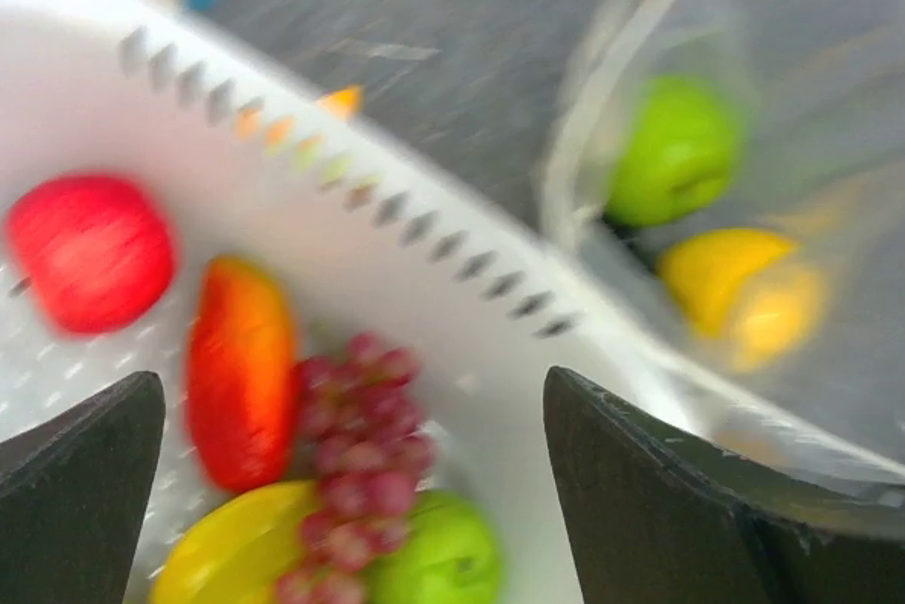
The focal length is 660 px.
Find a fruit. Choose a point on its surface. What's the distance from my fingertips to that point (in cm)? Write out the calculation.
Where the fingertips would meet: pixel (351, 387), depth ≈ 14.9 cm
Fruit: pixel (87, 233), depth ≈ 27.6 cm
Ahead = object depth - fingertip depth = 27.6 - 14.9 = 12.7 cm
Right of the fingertips ≈ -11.3 cm
Down from the fingertips ≈ -4.9 cm
Distance = √(ahead² + right² + down²) = √(12.7² + (-11.3)² + (-4.9)²) = 17.7 cm
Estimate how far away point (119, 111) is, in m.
0.255
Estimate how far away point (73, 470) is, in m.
0.102
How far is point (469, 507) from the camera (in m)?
0.290
